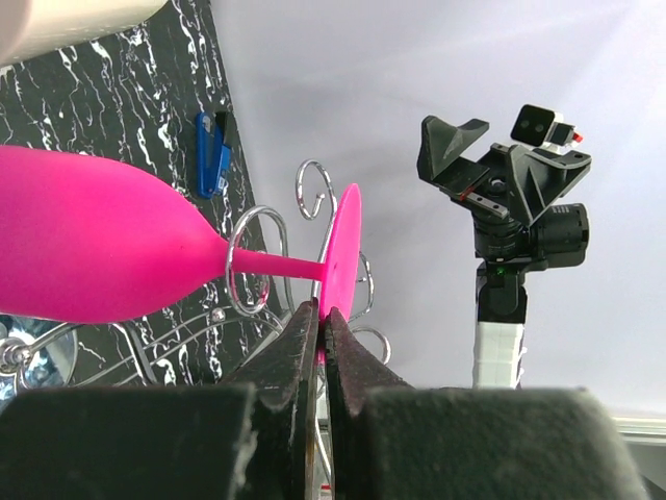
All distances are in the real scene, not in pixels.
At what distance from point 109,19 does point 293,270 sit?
277 millimetres

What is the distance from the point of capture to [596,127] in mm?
679

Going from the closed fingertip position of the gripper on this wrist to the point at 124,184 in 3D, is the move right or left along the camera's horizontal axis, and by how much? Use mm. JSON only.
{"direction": "left", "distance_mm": 82}

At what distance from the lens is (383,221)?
2.824 ft

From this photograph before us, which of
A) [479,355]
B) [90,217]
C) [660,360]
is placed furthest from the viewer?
[660,360]

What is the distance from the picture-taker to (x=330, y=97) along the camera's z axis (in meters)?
0.82

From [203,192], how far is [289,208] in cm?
25.6

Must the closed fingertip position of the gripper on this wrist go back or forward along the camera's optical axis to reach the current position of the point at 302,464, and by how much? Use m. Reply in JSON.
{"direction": "back", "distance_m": 0.087}

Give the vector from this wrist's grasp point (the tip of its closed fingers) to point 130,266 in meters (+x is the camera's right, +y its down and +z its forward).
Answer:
(-0.074, -0.014, 0.008)

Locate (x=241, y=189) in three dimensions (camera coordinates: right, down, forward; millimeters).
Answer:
(-170, -129, 830)

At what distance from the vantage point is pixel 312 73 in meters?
0.81

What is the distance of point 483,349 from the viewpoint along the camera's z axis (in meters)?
0.54

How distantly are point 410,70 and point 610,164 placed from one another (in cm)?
38.5

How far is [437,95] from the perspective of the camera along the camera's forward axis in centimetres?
75.6

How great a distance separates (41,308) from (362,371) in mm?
138

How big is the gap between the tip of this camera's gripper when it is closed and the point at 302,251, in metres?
0.79

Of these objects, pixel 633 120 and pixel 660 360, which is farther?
pixel 660 360

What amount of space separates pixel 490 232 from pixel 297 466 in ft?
1.47

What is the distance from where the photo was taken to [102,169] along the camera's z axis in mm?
170

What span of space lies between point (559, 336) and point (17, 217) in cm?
90.6

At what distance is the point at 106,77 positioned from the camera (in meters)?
0.53

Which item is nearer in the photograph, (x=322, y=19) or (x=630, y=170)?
(x=630, y=170)

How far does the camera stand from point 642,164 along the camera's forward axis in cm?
67.5

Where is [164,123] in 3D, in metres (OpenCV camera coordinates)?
(-0.248, -0.199, 0.626)

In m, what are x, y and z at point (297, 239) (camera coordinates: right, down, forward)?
(-0.064, -0.031, 0.930)

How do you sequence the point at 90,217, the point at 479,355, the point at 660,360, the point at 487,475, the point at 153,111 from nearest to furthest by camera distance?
the point at 487,475
the point at 90,217
the point at 479,355
the point at 153,111
the point at 660,360

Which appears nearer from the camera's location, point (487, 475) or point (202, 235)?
point (487, 475)
